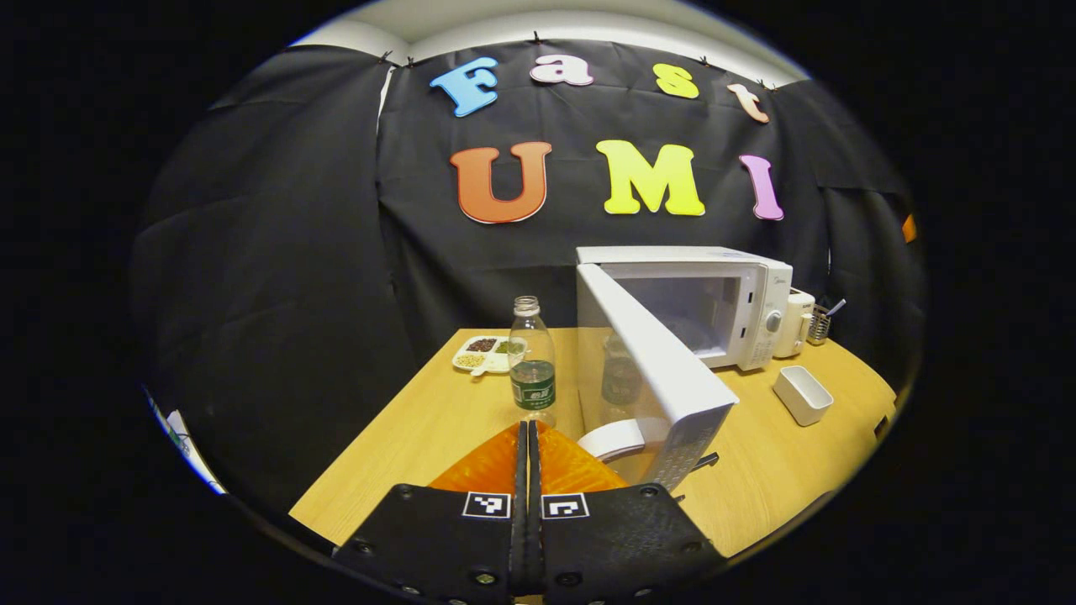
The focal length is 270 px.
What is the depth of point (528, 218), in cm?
72.0
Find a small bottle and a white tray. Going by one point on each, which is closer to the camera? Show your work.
Small bottle: at (532, 358), depth ~ 29.8 cm
White tray: at (498, 364), depth ~ 50.8 cm
Depths: 29.8 < 50.8
Answer: small bottle
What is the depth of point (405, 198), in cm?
68.3
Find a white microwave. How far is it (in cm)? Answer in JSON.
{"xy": [682, 303], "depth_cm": 55.8}
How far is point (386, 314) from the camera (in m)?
0.709
